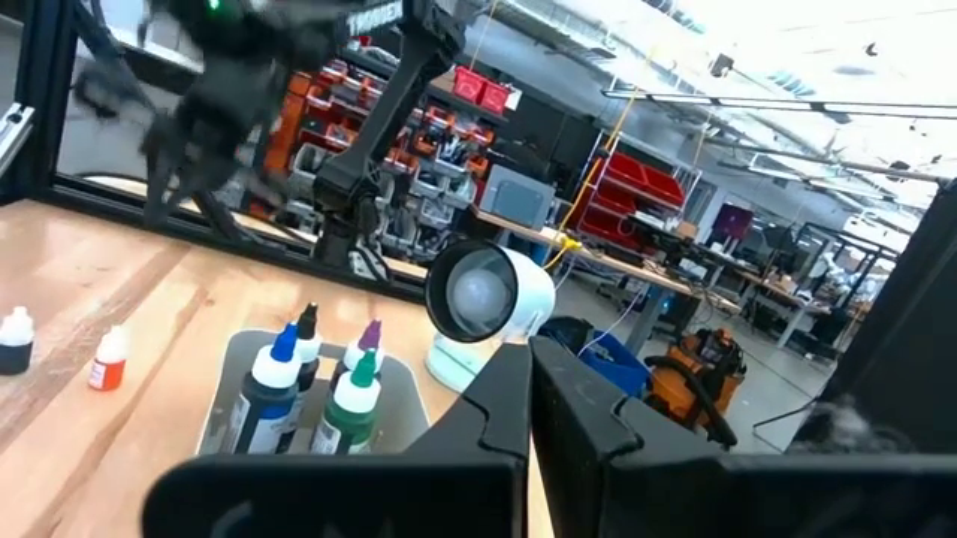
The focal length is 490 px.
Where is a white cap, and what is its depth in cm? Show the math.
Location: (18, 322)
Endpoints: (17, 307), (17, 345)
Size in the image = 345 - 307 = 38 px
True size ≈ 2.7 cm
Distance from the camera = focal length * true size / size in the image = 490 * 2.7 / 38 = 34.8 cm
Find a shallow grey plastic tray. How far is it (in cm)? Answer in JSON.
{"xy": [404, 419], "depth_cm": 37.3}
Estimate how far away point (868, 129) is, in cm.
438.2
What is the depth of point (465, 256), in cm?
54.7
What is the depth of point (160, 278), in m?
0.53
